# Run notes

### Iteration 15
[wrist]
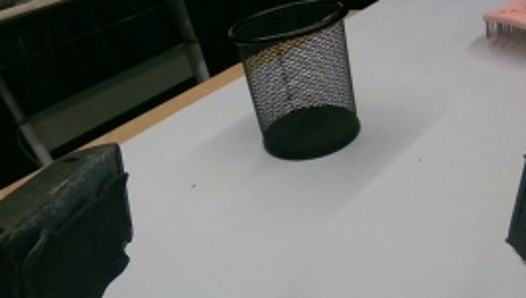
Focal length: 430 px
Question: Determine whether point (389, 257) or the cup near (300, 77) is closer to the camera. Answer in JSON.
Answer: {"value": "point (389, 257)"}

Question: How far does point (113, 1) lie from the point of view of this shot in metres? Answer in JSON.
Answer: {"value_m": 1.209}

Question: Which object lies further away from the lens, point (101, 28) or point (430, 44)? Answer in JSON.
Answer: {"value": "point (101, 28)"}


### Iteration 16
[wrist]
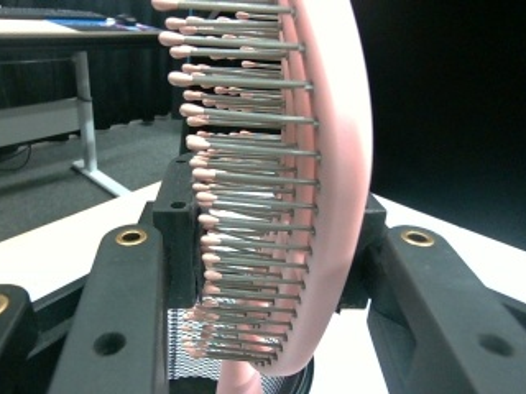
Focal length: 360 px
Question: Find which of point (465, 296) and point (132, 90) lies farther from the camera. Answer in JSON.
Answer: {"value": "point (132, 90)"}

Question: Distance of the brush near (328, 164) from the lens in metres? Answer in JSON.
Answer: {"value_m": 0.067}

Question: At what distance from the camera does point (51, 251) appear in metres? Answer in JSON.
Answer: {"value_m": 0.334}

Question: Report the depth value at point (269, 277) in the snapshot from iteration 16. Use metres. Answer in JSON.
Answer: {"value_m": 0.084}

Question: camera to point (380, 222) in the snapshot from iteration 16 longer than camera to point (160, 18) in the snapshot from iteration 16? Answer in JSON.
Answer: {"value": false}


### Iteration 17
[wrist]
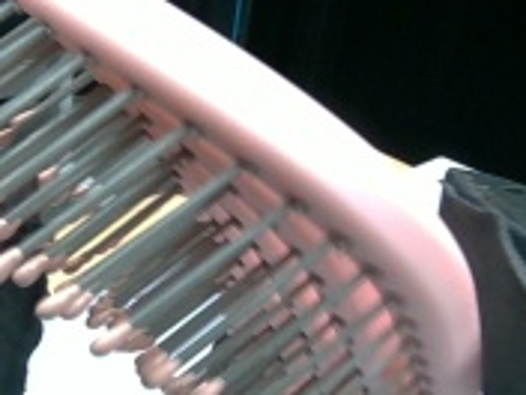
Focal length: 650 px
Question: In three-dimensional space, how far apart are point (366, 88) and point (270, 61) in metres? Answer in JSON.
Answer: {"value_m": 0.222}

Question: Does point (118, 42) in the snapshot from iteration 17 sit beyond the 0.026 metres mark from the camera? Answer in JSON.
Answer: {"value": true}

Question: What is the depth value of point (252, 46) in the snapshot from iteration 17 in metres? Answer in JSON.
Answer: {"value_m": 1.468}

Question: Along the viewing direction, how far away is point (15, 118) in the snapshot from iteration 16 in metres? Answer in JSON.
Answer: {"value_m": 1.410}

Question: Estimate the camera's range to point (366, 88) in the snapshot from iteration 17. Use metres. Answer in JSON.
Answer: {"value_m": 1.450}

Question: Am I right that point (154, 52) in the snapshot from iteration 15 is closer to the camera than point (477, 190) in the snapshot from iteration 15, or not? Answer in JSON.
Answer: {"value": false}

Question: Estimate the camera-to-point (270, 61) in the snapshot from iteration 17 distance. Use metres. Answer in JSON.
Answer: {"value_m": 1.498}

